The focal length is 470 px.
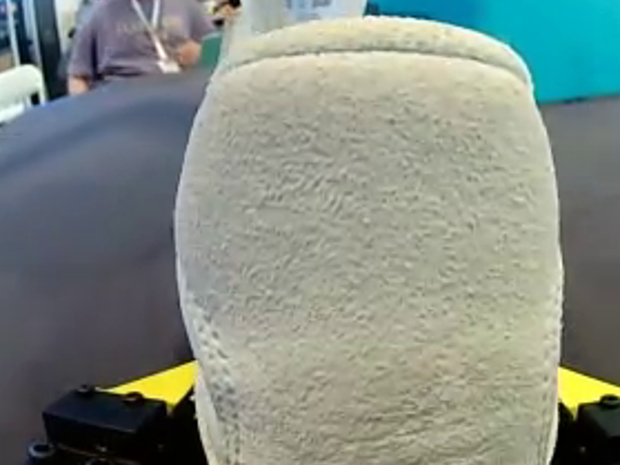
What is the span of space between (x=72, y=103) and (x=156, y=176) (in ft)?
1.744

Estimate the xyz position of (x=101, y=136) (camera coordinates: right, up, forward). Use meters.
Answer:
(-0.248, 0.106, 0.504)

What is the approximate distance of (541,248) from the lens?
65 millimetres

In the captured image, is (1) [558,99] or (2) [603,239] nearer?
(2) [603,239]

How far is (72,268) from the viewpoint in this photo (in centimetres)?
25.0

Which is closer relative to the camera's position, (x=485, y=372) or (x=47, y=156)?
(x=485, y=372)

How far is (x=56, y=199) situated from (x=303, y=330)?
14.02 inches

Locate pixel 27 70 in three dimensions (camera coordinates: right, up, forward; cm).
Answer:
(-137.1, 72.0, 183.7)

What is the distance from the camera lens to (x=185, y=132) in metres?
0.464

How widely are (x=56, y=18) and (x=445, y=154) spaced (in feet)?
17.814

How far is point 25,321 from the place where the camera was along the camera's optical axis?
20.8cm

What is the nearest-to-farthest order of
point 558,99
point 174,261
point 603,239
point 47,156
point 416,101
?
1. point 416,101
2. point 603,239
3. point 174,261
4. point 558,99
5. point 47,156

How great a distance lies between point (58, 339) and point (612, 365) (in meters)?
0.233

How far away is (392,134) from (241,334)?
0.118ft

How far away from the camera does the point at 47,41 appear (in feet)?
13.286

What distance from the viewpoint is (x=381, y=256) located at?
6.3 cm

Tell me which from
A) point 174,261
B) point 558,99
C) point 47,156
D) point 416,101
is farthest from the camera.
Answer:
point 47,156

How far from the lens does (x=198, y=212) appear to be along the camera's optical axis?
7.0 centimetres

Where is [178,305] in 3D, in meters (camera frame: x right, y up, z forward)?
(-0.061, -0.034, 0.210)

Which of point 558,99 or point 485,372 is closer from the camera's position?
point 485,372

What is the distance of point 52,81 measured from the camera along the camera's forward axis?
4050 mm

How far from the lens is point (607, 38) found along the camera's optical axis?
0.405 m

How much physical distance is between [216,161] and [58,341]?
17.4 cm
